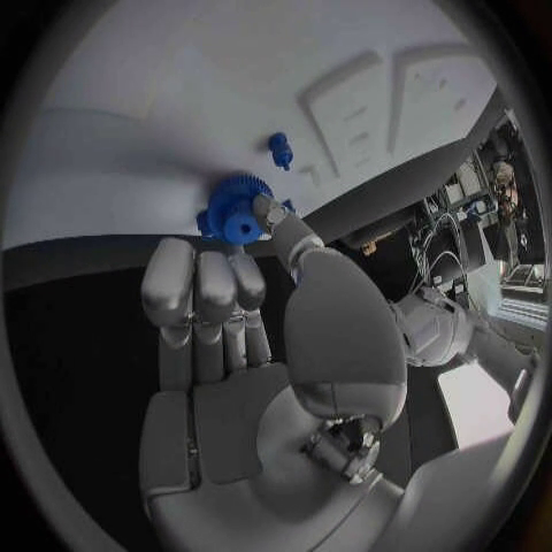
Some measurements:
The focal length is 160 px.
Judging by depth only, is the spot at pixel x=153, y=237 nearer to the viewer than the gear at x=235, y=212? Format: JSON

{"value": false}

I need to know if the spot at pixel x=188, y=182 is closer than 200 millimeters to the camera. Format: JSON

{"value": true}

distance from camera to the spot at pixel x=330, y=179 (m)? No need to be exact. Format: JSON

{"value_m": 0.16}

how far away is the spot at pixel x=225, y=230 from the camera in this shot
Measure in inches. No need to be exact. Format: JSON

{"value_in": 5}

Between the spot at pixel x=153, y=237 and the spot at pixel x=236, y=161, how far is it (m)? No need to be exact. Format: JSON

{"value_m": 0.12}

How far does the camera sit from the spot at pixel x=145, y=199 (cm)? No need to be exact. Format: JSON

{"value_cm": 9}

